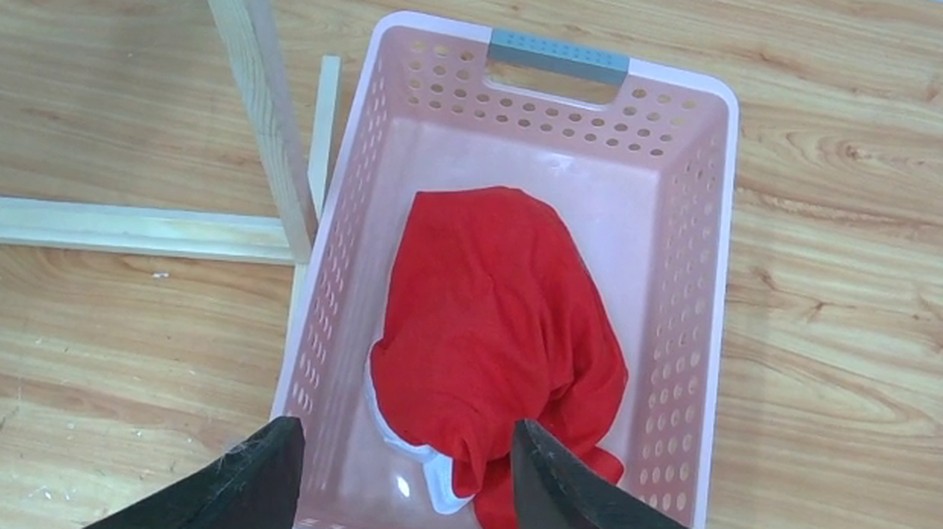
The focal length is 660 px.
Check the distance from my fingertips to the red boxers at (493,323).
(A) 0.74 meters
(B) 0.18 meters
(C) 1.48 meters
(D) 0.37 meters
B
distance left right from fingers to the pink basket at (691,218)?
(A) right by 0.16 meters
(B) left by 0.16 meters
A
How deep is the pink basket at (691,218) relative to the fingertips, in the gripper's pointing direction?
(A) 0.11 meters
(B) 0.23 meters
B
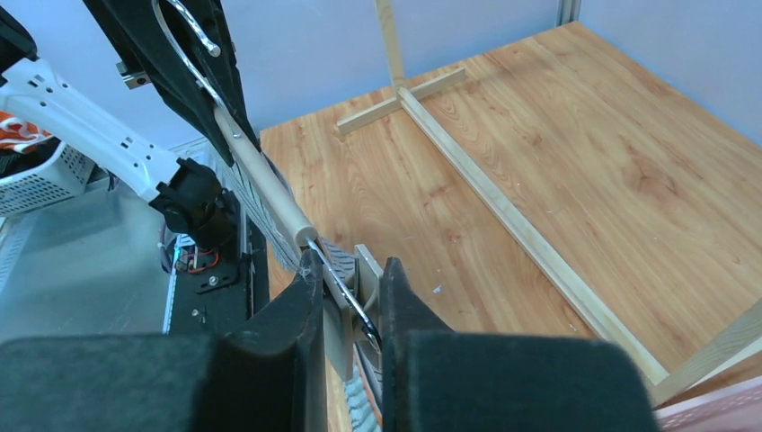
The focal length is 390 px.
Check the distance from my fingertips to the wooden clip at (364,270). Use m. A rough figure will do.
0.02 meters.
